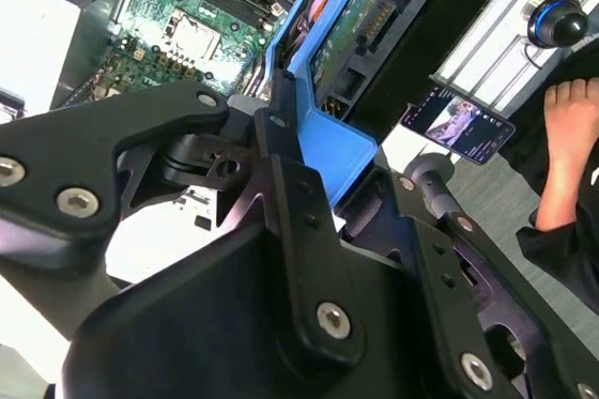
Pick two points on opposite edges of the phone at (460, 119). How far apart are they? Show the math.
Actual span ≈ 7.8 cm
Opposite edges: (446, 148), (470, 100)
Apparent span = √((470 - 446)² + (148 - 100)²) = 54 px
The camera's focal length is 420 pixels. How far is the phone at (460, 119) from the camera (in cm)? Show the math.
Depth = focal length · actual span / apparent span = 420 · 7.8 / 54 = 60.7 cm
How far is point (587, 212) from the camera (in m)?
0.599
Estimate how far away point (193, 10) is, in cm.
51.6
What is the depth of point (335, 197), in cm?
13.6
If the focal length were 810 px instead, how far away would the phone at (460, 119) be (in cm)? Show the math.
Depth = focal length · actual span / apparent span = 810 · 7.8 / 54 = 117.0 cm
